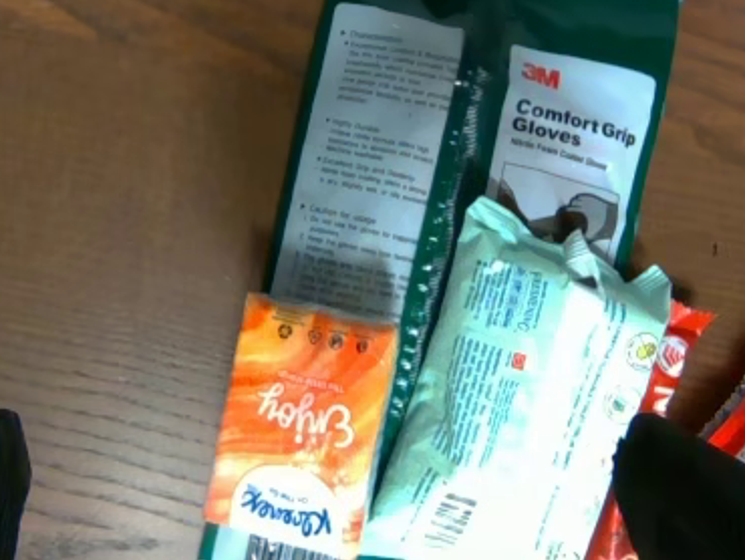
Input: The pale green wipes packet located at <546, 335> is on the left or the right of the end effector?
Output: Right
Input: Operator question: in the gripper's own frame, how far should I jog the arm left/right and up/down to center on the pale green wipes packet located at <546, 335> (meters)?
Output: Right: 0.075 m / down: 0.055 m
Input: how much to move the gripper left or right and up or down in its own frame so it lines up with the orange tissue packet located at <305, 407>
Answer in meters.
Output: Left: 0.003 m / down: 0.069 m
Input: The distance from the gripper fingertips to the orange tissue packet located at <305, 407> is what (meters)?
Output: 0.109 m
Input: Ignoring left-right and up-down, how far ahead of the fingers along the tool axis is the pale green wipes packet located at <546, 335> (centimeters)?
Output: 10.2 cm
